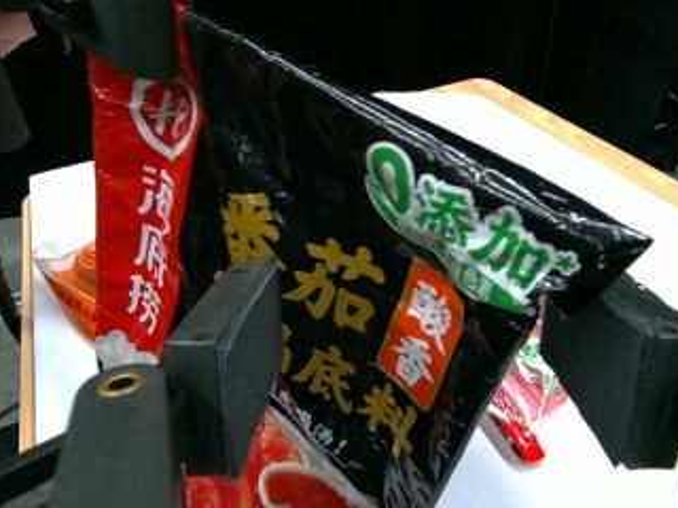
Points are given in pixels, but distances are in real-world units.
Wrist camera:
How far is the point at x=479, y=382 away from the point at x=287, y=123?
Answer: Roughly 7.1 centimetres.
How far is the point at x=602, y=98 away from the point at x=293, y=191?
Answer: Roughly 163.2 centimetres.
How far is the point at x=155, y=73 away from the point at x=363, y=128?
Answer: Roughly 6.0 centimetres.
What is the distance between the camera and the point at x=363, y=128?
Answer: Roughly 9.3 centimetres.
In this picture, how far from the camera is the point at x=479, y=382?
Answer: Roughly 9.3 centimetres.
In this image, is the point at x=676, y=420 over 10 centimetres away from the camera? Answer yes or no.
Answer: No.
